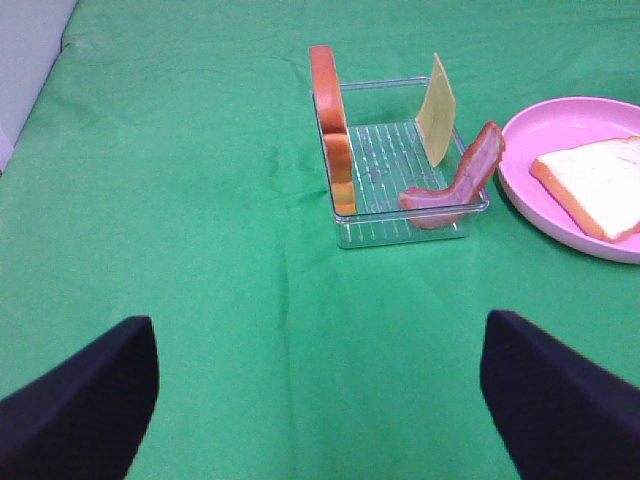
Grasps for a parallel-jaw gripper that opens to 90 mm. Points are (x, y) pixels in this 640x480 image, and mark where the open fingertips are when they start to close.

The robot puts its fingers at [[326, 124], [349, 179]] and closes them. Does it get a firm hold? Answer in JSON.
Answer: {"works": false, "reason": "finger_hits_object"}

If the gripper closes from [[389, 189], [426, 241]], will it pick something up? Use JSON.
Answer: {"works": true}

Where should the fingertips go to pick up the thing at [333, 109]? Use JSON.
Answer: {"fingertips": [[303, 123], [354, 115]]}

